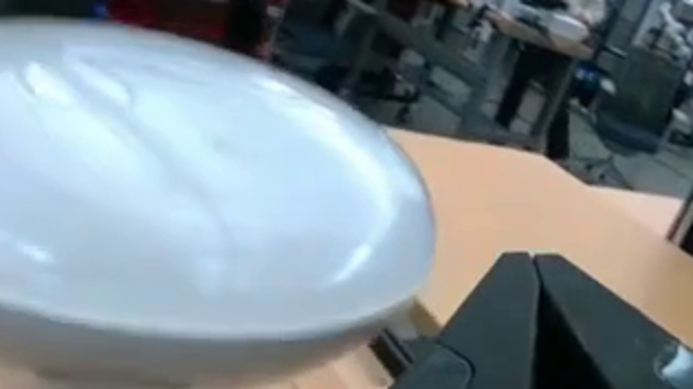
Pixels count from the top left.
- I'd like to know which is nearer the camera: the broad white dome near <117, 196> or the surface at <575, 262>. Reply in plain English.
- The broad white dome near <117, 196>, by the look of it.
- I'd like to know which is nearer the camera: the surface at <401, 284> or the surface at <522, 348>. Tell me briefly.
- The surface at <522, 348>, by the look of it.
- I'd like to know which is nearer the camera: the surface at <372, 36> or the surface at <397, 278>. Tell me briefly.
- The surface at <397, 278>, by the look of it.
